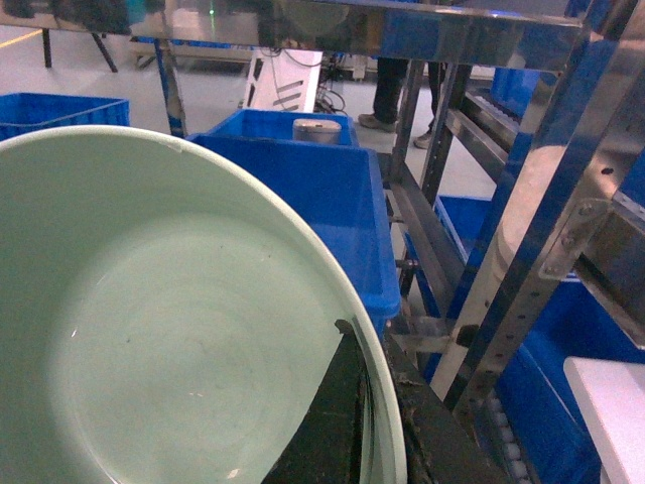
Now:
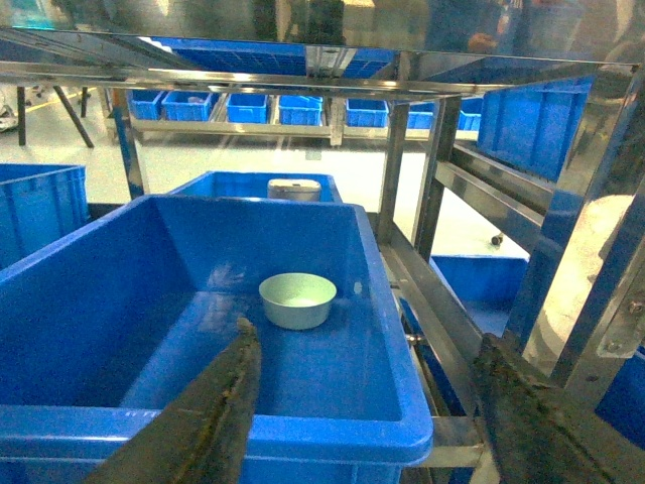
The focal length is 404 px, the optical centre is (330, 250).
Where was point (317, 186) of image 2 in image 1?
[338, 127]
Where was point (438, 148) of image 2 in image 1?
[451, 96]
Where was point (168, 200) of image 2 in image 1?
[214, 139]
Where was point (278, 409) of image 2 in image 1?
hidden
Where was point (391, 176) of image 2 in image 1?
[406, 118]
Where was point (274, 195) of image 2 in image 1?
[299, 134]
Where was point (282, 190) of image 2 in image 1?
[306, 130]
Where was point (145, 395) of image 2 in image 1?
hidden
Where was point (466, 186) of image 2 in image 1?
[469, 135]
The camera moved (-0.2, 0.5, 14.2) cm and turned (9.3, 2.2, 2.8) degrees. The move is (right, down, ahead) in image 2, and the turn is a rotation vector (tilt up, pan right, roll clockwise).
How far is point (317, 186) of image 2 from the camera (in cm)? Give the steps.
In image 1: (338, 127)
Lens distortion: small
Corrected for the turn = (338, 127) rotated by (-9.3, -2.2, -2.8) degrees = (318, 196)
Shift in y = 196 - 186 = 10 px
Pixels from centre = 196 - 250 = -54 px
Depth = (focal length * move down - pixels from centre * move ahead) / shift = (404 * 0.5 - (-54) * 14.2) / 10 = (202 - (-766.8)) / 10 = 968.8 / 10 = 96.9 cm
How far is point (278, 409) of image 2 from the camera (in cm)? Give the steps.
In image 1: hidden, so can't triangulate
Depth by eye ≈ 45.3 cm
